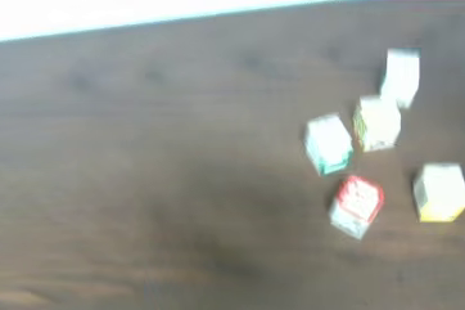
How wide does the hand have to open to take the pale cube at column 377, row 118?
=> Probably around 4.2 cm.
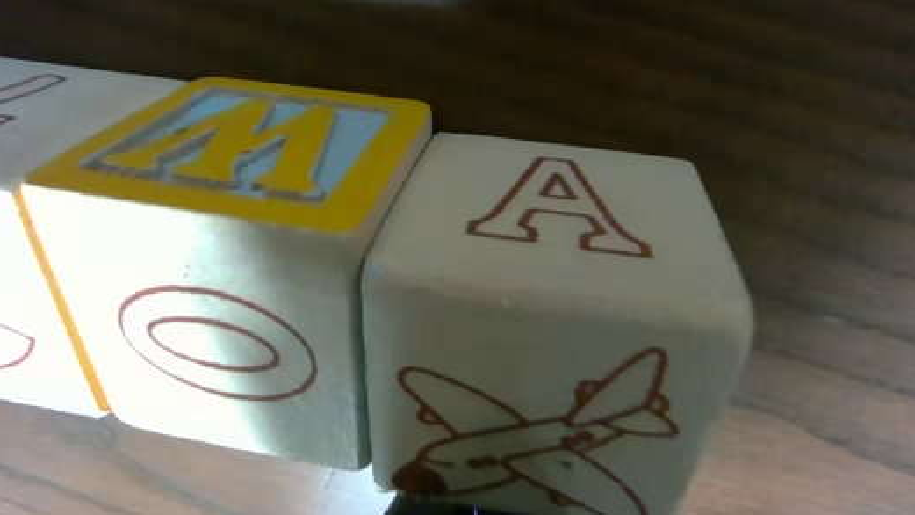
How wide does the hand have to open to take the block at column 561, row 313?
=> Probably around 3.1 cm.
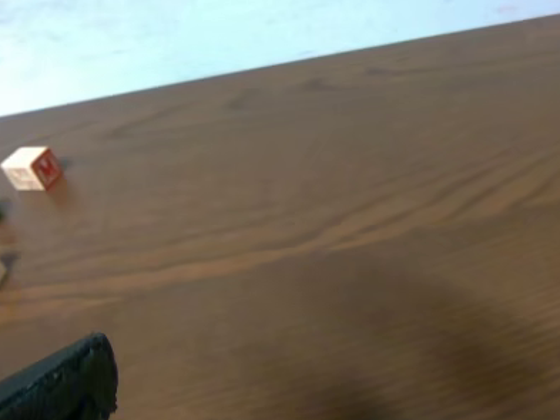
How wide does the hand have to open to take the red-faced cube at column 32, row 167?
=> Probably around 4.5 cm.
